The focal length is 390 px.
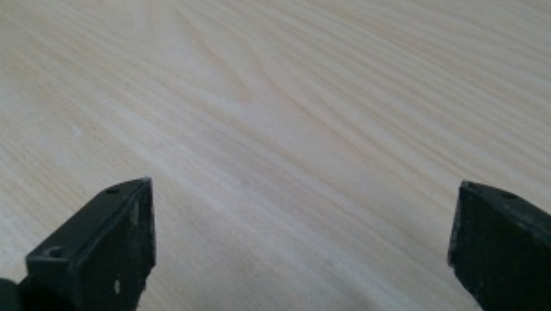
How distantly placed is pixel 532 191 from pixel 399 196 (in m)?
0.05

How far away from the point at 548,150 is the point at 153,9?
7.42 inches

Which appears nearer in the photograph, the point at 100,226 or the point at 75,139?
the point at 100,226

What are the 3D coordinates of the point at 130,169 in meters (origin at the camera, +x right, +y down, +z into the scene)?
(-0.053, 0.005, 0.139)

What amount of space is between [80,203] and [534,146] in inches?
7.08

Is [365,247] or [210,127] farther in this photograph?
[210,127]

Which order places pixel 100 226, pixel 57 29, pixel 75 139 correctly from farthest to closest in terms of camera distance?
1. pixel 57 29
2. pixel 75 139
3. pixel 100 226

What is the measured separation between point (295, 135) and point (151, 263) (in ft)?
0.25

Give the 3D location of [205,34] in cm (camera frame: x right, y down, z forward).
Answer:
(-3.3, -5.7, 18.3)

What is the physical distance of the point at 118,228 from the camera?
73 millimetres

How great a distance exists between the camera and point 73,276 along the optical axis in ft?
0.20

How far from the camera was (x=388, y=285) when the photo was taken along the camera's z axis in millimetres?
125

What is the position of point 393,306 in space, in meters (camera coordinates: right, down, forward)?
(0.037, 0.048, 0.122)

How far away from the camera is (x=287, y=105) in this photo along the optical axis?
0.16 m

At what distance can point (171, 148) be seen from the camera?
0.15 m

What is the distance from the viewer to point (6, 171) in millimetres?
134

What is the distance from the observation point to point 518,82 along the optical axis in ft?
0.61

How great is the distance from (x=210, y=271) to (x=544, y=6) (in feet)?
0.76

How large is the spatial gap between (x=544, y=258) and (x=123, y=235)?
7.8 cm

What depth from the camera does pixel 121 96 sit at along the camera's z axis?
158 millimetres

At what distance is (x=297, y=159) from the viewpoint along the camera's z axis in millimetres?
149

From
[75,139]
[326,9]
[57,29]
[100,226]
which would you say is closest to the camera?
[100,226]

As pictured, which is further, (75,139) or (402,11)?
(402,11)
